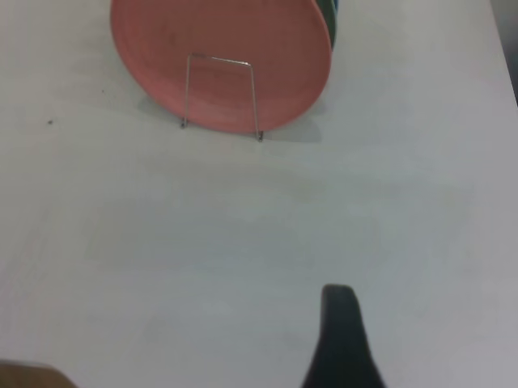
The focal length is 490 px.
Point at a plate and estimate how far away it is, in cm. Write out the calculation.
Pixel: (244, 40)
Edges: (128, 70), (329, 70)
Span in pixels = 329 - 128 = 201 px
Real span ≈ 20.5 cm
Distance from the camera = focal length · real span / span in pixels = 490 · 20.5 / 201 = 50.0 cm
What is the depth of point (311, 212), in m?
0.488
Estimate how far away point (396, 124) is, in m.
0.553
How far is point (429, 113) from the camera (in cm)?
56.4
